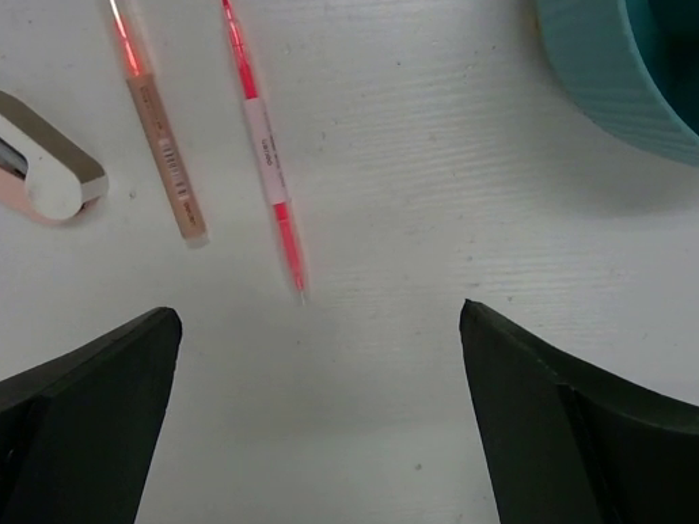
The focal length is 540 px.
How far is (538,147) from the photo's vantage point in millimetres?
249

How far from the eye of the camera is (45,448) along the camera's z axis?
0.08 metres

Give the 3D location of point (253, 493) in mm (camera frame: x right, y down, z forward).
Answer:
(-55, 133, 309)

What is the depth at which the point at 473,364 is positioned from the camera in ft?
0.46

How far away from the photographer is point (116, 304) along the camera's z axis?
0.27 metres

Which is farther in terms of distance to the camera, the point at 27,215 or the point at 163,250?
the point at 163,250

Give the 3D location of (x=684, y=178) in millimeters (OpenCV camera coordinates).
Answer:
(158, -40, 253)

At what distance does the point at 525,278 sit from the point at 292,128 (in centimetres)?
13.6

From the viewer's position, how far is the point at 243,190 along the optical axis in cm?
25.4

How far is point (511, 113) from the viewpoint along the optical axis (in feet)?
0.80

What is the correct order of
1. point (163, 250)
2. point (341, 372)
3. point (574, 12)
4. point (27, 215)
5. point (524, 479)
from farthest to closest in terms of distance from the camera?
point (341, 372) > point (163, 250) > point (27, 215) > point (574, 12) > point (524, 479)

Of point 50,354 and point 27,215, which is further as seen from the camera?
point 50,354

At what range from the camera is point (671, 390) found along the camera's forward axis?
11.36 inches

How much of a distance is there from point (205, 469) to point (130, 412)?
209 millimetres

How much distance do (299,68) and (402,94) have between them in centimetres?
4.8

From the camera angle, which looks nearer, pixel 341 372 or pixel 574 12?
pixel 574 12

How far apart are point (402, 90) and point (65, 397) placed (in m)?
0.20

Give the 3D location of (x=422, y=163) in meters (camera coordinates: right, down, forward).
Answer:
(0.034, -0.046, 0.251)

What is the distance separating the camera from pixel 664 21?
200mm

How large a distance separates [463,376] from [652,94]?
17.5 centimetres

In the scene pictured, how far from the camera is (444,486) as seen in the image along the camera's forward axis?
1.010ft

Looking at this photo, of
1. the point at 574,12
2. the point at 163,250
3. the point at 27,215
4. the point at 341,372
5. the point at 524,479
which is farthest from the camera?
the point at 341,372

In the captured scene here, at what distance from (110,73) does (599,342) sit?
27.3 cm
